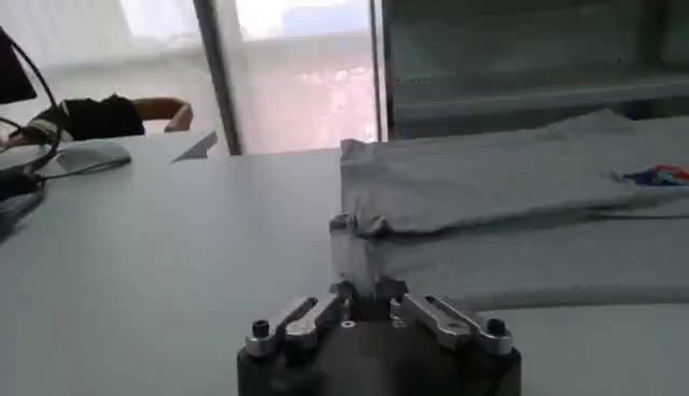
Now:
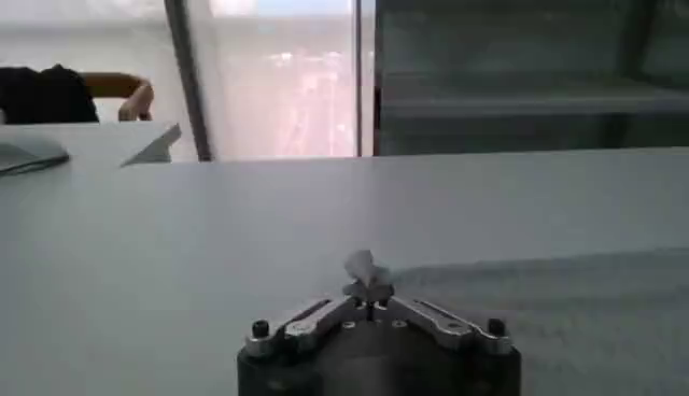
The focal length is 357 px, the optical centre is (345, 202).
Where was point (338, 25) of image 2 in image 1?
[357, 40]
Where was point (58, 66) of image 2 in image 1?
[114, 95]
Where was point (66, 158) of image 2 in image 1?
[128, 160]
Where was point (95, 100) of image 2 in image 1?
[144, 123]
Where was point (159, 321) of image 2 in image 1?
[204, 251]
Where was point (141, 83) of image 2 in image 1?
[182, 105]
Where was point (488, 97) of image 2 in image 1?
[498, 95]
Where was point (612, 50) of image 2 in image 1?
[628, 41]
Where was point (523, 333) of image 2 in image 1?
[469, 247]
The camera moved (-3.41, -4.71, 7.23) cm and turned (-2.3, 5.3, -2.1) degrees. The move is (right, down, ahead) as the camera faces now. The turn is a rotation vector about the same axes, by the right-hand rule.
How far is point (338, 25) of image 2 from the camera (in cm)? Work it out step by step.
In image 1: (357, 40)
Lens distortion: small
Corrected for the turn = (357, 40) rotated by (2.3, -5.3, 2.1) degrees = (330, 22)
Parallax in x = 330 - 338 = -8 px, too small to triangulate
Estimated depth ≈ 137.0 cm
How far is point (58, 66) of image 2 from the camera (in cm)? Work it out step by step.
In image 1: (114, 95)
Lens distortion: small
Corrected for the turn = (114, 95) rotated by (2.3, -5.3, 2.1) degrees = (65, 61)
Parallax in x = 65 - 58 = 7 px, too small to triangulate
Estimated depth ≈ 129.2 cm
